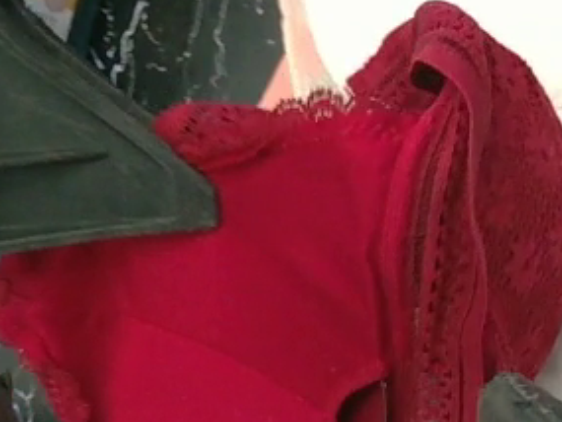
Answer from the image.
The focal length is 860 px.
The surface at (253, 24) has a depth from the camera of 0.40 m.
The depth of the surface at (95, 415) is 0.25 m.
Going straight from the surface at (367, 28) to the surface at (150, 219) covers 0.14 m.
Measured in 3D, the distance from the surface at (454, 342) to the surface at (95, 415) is 0.11 m.
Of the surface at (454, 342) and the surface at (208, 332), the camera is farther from the surface at (208, 332).
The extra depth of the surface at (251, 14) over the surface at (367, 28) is 0.06 m.
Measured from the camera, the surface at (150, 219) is 0.24 m away.
